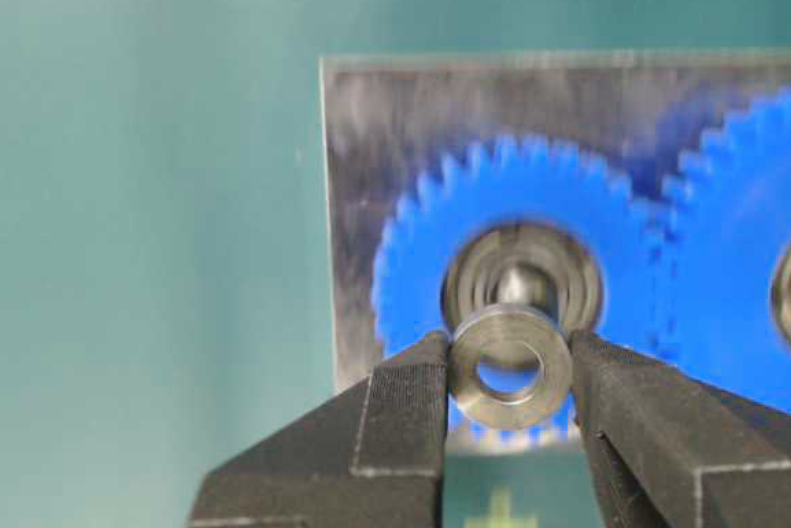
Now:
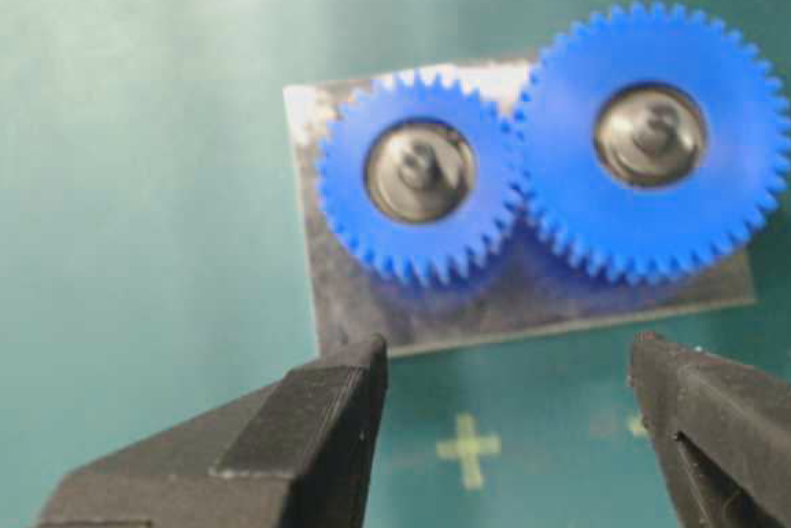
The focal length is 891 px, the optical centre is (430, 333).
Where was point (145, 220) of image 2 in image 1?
[104, 197]
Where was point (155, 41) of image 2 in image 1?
out of view
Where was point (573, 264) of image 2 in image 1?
hidden
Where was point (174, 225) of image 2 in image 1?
[145, 210]
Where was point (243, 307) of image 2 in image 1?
[236, 333]
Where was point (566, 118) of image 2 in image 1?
[742, 251]
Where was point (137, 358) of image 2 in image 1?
[94, 380]
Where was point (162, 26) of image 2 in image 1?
out of view
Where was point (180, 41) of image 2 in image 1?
out of view
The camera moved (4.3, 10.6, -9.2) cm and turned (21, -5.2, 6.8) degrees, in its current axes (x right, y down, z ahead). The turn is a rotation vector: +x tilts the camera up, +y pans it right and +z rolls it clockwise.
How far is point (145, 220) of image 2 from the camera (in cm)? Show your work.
In image 1: (104, 197)
Lens distortion: small
Without the rotation = (104, 197) rotated by (-21, 5.2, -6.8) degrees = (194, 561)
Parallax in y = 561 − 220 = 341 px
Pixels from centre = 561 − 333 = 228 px
Depth = (focal length × move down − pixels from centre × move ahead) ÷ parallax = (891 × 10.6 − 228 × (-9.2)) ÷ 341 = (9444.6 − (-2097.6)) ÷ 341 = 11542.2 ÷ 341 = 33.8 cm
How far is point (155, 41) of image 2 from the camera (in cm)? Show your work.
In image 1: out of view, so can't triangulate
Estimated depth ≈ 34.8 cm
